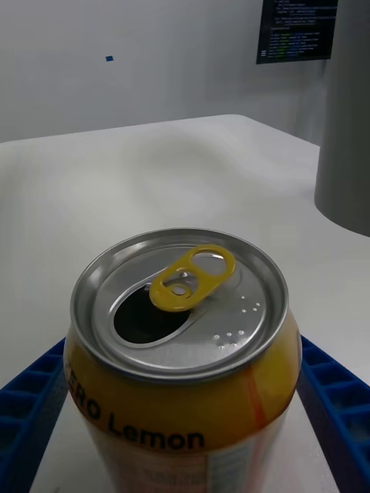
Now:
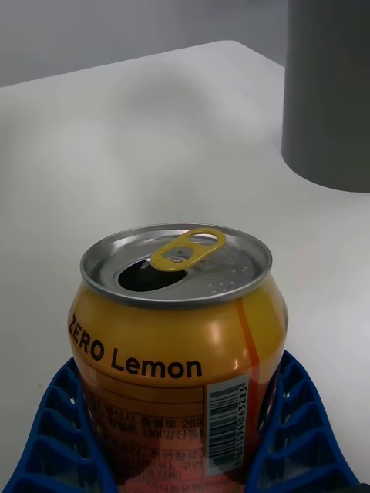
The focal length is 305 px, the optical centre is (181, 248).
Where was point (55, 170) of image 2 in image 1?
[72, 213]
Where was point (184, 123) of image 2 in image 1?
[207, 176]
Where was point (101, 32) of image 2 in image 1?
[111, 105]
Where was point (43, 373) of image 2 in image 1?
[63, 466]
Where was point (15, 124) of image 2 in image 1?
[28, 169]
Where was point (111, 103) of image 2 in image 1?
[128, 156]
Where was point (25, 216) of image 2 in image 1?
[37, 258]
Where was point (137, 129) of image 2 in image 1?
[158, 179]
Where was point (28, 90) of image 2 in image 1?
[43, 142]
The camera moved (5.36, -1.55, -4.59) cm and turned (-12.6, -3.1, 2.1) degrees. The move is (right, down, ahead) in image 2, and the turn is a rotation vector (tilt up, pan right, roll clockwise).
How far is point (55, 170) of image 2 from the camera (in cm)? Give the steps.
Same point in image 1: (72, 213)
Lens distortion: small
With the camera's turn undone = (72, 213) rotated by (12.6, 3.1, -2.1) degrees = (83, 147)
Parallax in x = 83 - 55 = 28 px
Pixels from centre = 83 - 181 = -98 px
Depth = (focal length * move right - pixels from centre * move ahead) / parallax = (305 * 5.36 - (-98) * (-4.59)) / 28 = (1634.8 - 449.82) / 28 = 1184.98 / 28 = 42.3 cm
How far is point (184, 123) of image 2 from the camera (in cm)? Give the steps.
Same point in image 1: (207, 176)
Lens distortion: small
With the camera's turn undone = (207, 176) rotated by (12.6, 3.1, -2.1) degrees = (222, 98)
Parallax in x = 222 - 184 = 38 px
Pixels from centre = 222 - 181 = 41 px
Depth = (focal length * move right - pixels from centre * move ahead) / parallax = (305 * 5.36 - 41 * (-4.59)) / 38 = (1634.8 - (-188.19)) / 38 = 1822.99 / 38 = 48.0 cm
